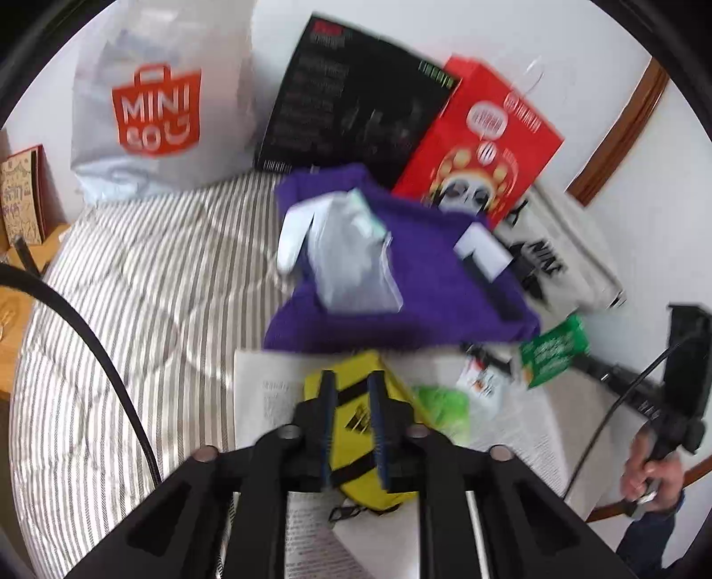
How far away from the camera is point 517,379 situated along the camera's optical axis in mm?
297

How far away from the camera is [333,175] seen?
0.320 m

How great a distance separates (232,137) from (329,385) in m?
0.292

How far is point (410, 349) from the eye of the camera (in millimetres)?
254

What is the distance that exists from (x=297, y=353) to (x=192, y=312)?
9.4 cm

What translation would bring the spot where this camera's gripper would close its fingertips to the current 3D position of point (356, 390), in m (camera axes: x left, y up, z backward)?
(-0.003, -0.020, -0.048)

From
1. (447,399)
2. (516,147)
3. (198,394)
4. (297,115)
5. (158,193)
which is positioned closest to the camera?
(198,394)

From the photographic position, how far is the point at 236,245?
0.253 m

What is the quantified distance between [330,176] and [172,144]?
0.648ft

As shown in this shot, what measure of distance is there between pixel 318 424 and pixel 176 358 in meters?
0.145

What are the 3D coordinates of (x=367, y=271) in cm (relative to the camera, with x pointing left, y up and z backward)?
(-1.5, 3.8, -27.2)

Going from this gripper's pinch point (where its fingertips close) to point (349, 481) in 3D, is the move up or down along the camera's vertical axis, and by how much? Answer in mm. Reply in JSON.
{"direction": "down", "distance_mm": 72}

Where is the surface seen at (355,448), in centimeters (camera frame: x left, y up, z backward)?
(-0.2, -8.8, -15.7)

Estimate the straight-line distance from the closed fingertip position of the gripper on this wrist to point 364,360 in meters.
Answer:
0.062

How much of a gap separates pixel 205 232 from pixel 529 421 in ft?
1.406

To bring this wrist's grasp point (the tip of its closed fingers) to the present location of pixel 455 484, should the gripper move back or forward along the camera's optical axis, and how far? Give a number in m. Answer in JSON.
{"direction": "back", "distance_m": 0.074}

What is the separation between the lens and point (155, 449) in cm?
12.8

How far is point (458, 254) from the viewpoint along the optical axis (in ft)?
1.311

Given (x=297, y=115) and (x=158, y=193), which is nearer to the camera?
(x=158, y=193)

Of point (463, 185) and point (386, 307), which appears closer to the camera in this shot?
point (386, 307)

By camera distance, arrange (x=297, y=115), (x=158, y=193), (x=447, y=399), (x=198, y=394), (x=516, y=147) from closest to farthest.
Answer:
(x=198, y=394), (x=447, y=399), (x=158, y=193), (x=297, y=115), (x=516, y=147)

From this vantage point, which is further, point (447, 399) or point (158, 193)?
point (158, 193)

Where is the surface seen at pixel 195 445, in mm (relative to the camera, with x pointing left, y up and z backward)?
(103, -90, -142)

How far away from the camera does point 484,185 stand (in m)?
0.384

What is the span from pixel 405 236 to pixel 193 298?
277 millimetres

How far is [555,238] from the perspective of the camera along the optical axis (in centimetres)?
40.7

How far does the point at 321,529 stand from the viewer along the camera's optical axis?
138 mm
